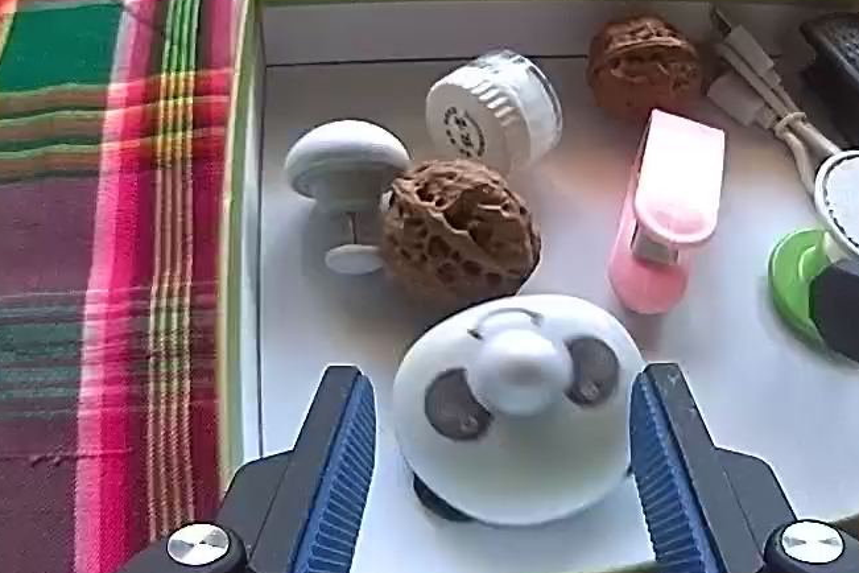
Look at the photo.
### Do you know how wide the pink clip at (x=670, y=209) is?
0.7in

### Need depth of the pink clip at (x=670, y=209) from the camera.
6.3in

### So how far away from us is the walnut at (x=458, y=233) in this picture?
5.9in

